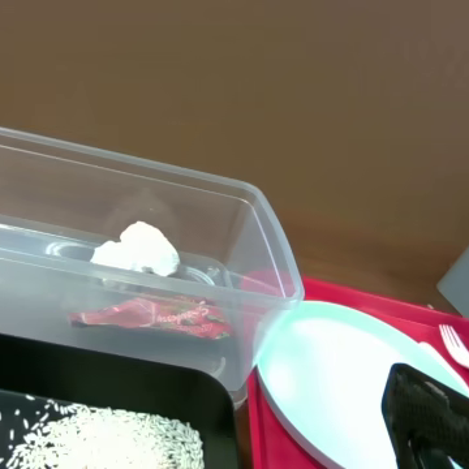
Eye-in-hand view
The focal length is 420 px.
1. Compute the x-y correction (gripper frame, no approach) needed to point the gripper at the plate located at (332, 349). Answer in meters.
right by 0.137, down by 0.190
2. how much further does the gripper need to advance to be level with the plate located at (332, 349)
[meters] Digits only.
0.229
